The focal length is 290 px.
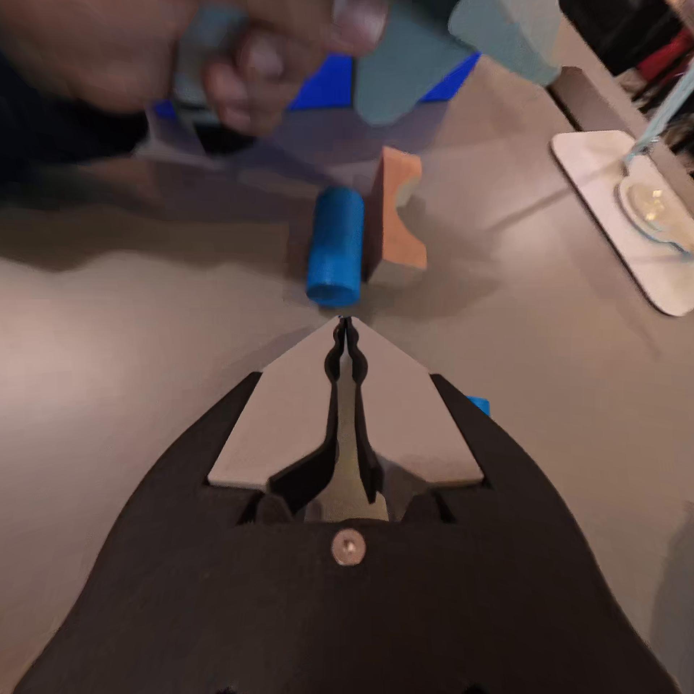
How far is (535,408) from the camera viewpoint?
20.3 centimetres

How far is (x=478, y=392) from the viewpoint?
0.19 meters

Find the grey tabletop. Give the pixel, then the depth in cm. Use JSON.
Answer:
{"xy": [112, 375], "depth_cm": 13.8}

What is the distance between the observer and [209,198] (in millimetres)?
181

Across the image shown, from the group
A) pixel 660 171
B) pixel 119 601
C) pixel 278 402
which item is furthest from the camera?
pixel 660 171

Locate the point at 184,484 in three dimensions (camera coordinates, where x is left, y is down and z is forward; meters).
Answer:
(0.035, 0.030, 0.063)

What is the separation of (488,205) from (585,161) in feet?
0.56

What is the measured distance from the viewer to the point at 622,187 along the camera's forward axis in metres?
0.31

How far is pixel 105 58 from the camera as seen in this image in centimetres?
9.9

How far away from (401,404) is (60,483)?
14.5cm

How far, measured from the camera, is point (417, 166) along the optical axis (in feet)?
0.66

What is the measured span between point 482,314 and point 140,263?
221 millimetres

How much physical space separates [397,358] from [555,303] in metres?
0.21

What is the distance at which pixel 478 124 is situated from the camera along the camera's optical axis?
290 mm

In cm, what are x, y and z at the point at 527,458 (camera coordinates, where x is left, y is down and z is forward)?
(-4.3, 2.7, 6.9)

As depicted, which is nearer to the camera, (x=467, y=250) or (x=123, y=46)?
(x=123, y=46)

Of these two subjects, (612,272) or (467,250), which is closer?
(467,250)

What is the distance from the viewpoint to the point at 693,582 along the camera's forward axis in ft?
0.64
